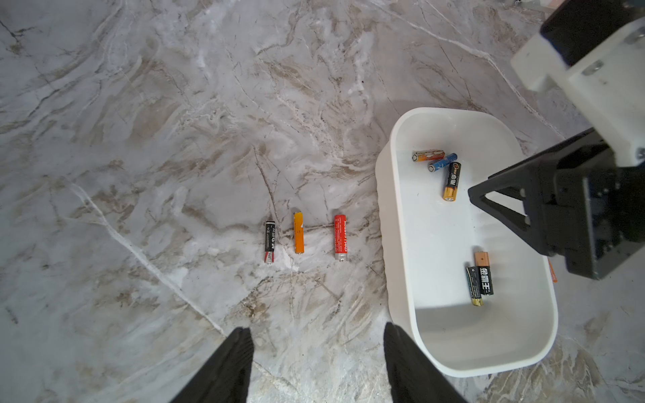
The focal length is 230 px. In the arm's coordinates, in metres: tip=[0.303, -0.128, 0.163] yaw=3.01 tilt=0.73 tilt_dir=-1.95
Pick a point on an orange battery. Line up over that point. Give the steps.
Orange battery: pixel (299, 231)
Spot straight below the gripper: (288, 296)
Error right in the image ≈ 0.009 m
Error up in the image ≈ 0.064 m
Image right, in the arm's axes = (cos(yaw), sin(yaw)) = (cos(3.01), sin(3.01)) = (-0.991, 0.131)
Image up, in the arm's axes = (-sin(yaw), cos(yaw)) = (-0.131, -0.991)
Move = error right × image right + error up × image up = 0.009 × (-0.991, 0.131) + 0.064 × (-0.131, -0.991) = (-0.017, -0.062) m
New position = tip + move = (0.303, -0.128) + (-0.017, -0.062) = (0.286, -0.190) m
Length of the move = √((-0.017)² + (-0.062)²) = 0.064 m
Already lined up (within 0.02 m)? 0.064 ≥ 0.02, so no
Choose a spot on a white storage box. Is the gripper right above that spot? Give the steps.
White storage box: pixel (473, 340)
Spot straight below the gripper: (288, 296)
Error right in the image ≈ 0.208 m
Error up in the image ≈ -0.047 m
Image right, in the arm's axes = (cos(yaw), sin(yaw)) = (cos(3.01), sin(3.01)) = (-0.991, 0.131)
Image up, in the arm's axes = (-sin(yaw), cos(yaw)) = (-0.131, -0.991)
Move = error right × image right + error up × image up = 0.208 × (-0.991, 0.131) + (-0.047) × (-0.131, -0.991) = (-0.200, 0.074) m
New position = tip + move = (0.303, -0.128) + (-0.200, 0.074) = (0.103, -0.054) m
Length of the move = √((-0.200)² + 0.074²) = 0.213 m
Lined up (within 0.02 m)? 0.213 ≥ 0.02, so no
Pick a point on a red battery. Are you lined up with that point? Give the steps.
Red battery: pixel (339, 220)
Spot straight below the gripper: (288, 296)
Error right in the image ≈ 0.053 m
Error up in the image ≈ 0.077 m
Image right, in the arm's axes = (cos(yaw), sin(yaw)) = (cos(3.01), sin(3.01)) = (-0.991, 0.131)
Image up, in the arm's axes = (-sin(yaw), cos(yaw)) = (-0.131, -0.991)
Move = error right × image right + error up × image up = 0.053 × (-0.991, 0.131) + 0.077 × (-0.131, -0.991) = (-0.063, -0.069) m
New position = tip + move = (0.303, -0.128) + (-0.063, -0.069) = (0.240, -0.197) m
Length of the move = √((-0.063)² + (-0.069)²) = 0.093 m
Lined up (within 0.02 m)? 0.093 ≥ 0.02, so no
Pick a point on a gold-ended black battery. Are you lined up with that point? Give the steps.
Gold-ended black battery: pixel (455, 167)
Spot straight below the gripper: (288, 296)
Error right in the image ≈ 0.213 m
Error up in the image ≈ 0.148 m
Image right, in the arm's axes = (cos(yaw), sin(yaw)) = (cos(3.01), sin(3.01)) = (-0.991, 0.131)
Image up, in the arm's axes = (-sin(yaw), cos(yaw)) = (-0.131, -0.991)
Move = error right × image right + error up × image up = 0.213 × (-0.991, 0.131) + 0.148 × (-0.131, -0.991) = (-0.230, -0.119) m
New position = tip + move = (0.303, -0.128) + (-0.230, -0.119) = (0.073, -0.247) m
Length of the move = √((-0.230)² + (-0.119)²) = 0.259 m
Lined up (within 0.02 m)? 0.259 ≥ 0.02, so no
